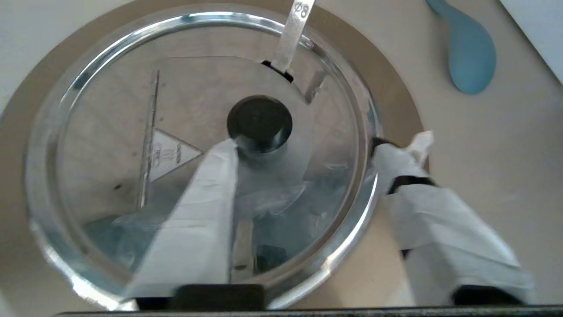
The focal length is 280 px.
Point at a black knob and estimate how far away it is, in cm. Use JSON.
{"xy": [259, 124], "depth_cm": 19.3}
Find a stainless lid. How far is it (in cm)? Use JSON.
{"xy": [109, 132], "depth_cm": 20.6}
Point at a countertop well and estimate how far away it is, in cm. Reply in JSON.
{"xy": [396, 105], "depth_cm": 23.3}
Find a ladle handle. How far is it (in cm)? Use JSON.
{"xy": [293, 35], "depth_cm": 21.6}
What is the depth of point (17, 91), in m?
0.212
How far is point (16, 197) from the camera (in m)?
0.182
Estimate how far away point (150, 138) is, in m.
0.205
